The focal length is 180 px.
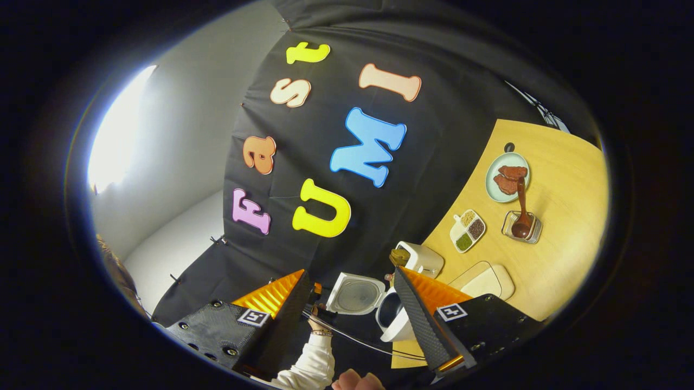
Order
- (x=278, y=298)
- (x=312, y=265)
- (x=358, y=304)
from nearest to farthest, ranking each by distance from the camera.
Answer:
(x=278, y=298), (x=358, y=304), (x=312, y=265)

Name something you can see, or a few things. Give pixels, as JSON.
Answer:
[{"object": "table", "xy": [564, 162]}, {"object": "rice cooker", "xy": [393, 317]}, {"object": "brown ladle", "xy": [522, 227]}]

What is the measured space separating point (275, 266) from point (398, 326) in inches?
39.36

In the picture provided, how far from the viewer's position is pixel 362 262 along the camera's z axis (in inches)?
40.08

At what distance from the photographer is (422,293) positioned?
0.10 meters

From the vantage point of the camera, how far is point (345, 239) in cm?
97.8

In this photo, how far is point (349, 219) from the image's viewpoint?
0.94 meters

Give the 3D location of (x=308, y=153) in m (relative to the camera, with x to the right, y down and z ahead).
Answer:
(-0.202, -0.255, 0.830)

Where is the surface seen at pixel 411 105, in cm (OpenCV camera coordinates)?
(29.2, -49.4, 67.6)

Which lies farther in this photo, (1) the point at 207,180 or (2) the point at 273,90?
(1) the point at 207,180

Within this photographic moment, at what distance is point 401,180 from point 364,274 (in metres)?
0.71

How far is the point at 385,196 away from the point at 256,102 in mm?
954

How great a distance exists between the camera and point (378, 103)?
70.0 cm

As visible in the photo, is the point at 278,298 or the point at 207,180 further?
the point at 207,180

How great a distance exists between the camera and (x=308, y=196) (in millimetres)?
908

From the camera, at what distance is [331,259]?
40.57 inches

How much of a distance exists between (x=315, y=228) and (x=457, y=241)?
735mm

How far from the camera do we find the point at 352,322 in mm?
997
